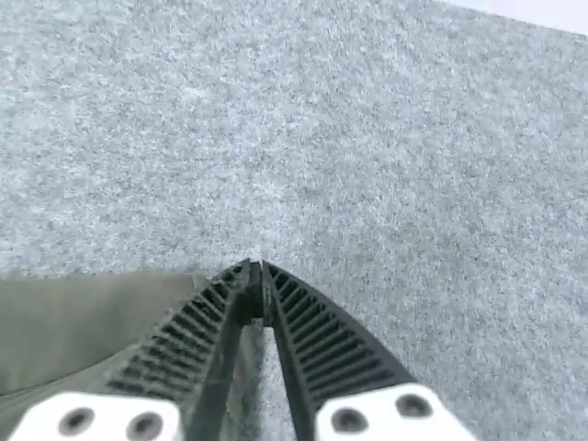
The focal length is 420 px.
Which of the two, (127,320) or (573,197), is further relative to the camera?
(573,197)

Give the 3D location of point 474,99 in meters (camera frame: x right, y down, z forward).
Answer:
(0.121, -0.075, 0.272)

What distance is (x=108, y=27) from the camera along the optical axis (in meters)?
0.245

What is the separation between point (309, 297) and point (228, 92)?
16.5cm

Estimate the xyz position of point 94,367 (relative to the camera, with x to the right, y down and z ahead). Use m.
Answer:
(-0.087, 0.068, 0.187)

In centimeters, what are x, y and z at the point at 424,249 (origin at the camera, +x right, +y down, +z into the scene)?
(7.6, 1.9, 23.3)

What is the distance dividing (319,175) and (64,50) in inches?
6.28

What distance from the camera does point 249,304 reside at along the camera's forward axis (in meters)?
0.125

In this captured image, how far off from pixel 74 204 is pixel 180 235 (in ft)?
0.176

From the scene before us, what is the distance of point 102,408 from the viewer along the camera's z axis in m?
0.074

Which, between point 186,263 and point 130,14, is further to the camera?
point 130,14

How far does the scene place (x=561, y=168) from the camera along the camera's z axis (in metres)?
0.267

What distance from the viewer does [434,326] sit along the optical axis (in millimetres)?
220

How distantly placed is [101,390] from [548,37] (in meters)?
0.355

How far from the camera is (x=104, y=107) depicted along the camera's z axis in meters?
0.228

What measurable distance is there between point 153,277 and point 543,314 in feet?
0.688

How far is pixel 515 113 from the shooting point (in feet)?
0.901

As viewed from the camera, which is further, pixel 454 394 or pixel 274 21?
pixel 274 21

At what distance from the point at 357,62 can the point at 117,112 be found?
14.7 cm

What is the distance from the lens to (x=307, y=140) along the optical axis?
239 mm

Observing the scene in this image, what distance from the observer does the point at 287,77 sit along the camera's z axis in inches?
9.88
